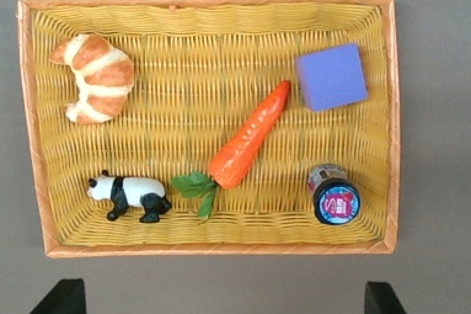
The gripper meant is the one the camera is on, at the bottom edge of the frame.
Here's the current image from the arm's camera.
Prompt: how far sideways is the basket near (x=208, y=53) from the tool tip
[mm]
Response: Left: 45 mm.

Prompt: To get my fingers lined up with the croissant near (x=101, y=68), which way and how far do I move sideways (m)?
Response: Left: 0.156 m.

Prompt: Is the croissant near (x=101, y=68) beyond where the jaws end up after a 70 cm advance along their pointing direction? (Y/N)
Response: N.

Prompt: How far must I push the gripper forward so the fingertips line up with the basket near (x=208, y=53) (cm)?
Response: 40.6 cm.

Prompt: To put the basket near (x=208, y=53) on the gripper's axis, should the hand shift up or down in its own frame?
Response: Up.

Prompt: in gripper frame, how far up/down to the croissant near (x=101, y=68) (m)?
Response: Up: 0.097 m.

